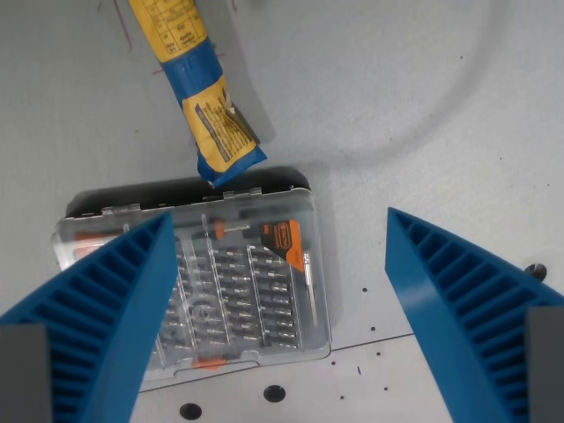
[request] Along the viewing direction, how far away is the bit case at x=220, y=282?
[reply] About 362 millimeters
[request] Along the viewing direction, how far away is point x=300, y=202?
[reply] About 341 millimeters
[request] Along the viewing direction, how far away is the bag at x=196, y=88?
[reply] About 295 millimeters
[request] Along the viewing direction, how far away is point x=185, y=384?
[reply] About 425 millimeters
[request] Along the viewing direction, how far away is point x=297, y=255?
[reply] About 349 millimeters
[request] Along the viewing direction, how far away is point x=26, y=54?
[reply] About 318 millimeters
